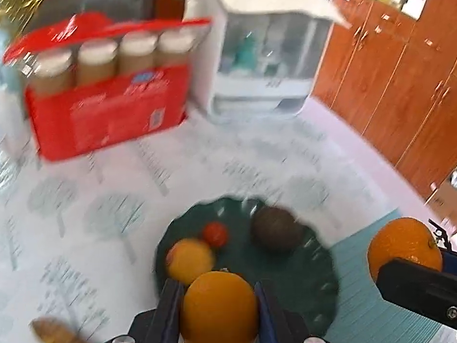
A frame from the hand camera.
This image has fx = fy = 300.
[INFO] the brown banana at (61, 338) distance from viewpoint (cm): 26.7
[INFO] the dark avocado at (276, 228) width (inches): 3.0
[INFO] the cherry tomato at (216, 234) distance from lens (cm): 38.8
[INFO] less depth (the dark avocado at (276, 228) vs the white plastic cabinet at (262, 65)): dark avocado
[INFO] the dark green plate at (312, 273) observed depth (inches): 15.3
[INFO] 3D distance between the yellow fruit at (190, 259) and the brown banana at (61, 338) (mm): 172
